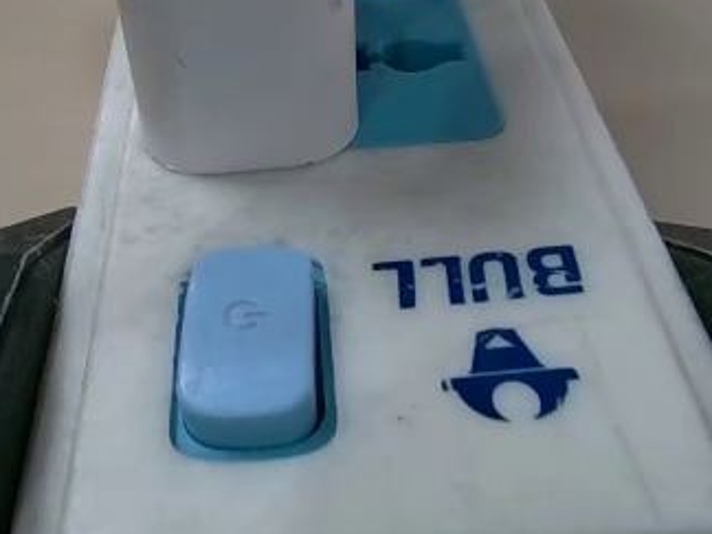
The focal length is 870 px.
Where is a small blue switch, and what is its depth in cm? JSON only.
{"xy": [245, 370], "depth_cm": 6.6}
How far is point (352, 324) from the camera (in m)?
0.072
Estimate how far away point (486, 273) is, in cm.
7.4
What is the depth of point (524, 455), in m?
0.062
